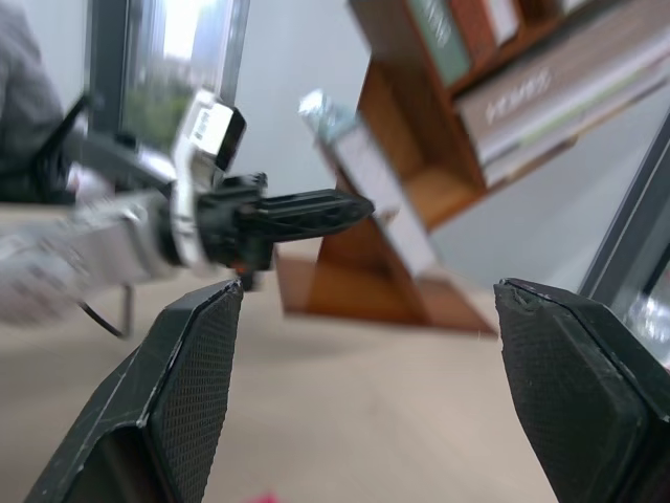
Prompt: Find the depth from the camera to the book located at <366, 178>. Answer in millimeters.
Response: 381 millimeters.

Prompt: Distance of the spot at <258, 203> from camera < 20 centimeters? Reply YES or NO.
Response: NO.

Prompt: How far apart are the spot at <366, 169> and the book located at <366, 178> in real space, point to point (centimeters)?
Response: 0.9 centimeters.

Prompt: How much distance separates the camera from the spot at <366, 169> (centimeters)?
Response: 37.7 centimeters.

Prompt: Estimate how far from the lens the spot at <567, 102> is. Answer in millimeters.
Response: 443 millimeters.

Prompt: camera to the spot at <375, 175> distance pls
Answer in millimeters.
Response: 382 millimeters.

